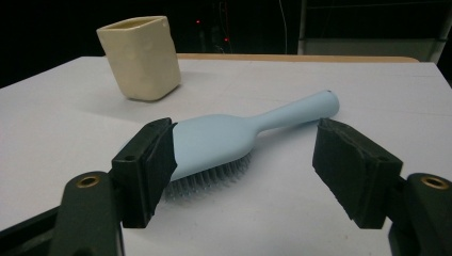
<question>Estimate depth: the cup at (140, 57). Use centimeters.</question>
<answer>30.5 centimeters</answer>
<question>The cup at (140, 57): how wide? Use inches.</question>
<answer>3.7 inches</answer>
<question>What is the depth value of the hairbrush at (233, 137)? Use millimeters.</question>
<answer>193 millimeters</answer>
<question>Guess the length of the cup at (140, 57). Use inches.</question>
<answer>5.2 inches</answer>
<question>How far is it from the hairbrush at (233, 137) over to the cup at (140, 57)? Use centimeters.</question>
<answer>19.3 centimeters</answer>
